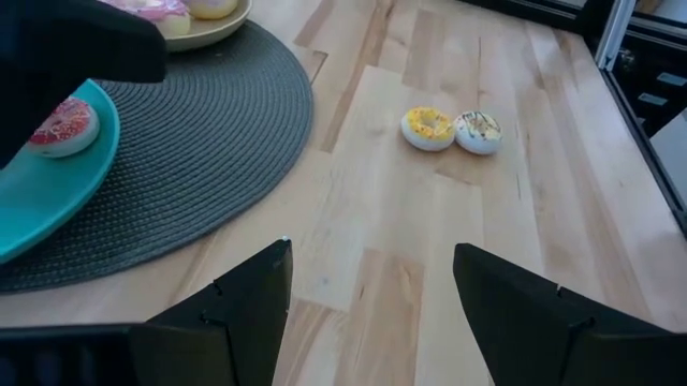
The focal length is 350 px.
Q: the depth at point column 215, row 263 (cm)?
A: 21.2 centimeters
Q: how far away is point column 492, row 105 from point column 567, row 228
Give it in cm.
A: 16.3 centimeters
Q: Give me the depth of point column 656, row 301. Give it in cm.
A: 25.3 centimeters
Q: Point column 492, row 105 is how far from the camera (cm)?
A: 38.4 centimeters
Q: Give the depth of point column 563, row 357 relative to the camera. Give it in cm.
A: 6.4 centimeters
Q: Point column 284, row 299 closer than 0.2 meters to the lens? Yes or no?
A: Yes
